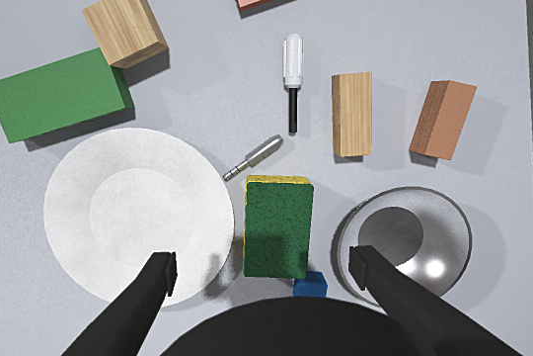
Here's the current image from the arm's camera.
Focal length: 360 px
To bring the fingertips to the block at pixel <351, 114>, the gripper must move 9.5 cm right, 4.5 cm up and 19.0 cm forward.
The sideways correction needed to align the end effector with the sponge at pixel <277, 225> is 3.0 cm right.
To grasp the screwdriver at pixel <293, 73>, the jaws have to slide right.
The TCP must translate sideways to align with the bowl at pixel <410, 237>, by 17.3 cm right.
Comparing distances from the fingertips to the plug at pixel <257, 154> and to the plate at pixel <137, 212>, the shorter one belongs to the plug.
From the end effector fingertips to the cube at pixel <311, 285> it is 23.6 cm.
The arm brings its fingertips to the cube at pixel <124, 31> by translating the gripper 10.0 cm left, 11.3 cm up and 17.7 cm forward.
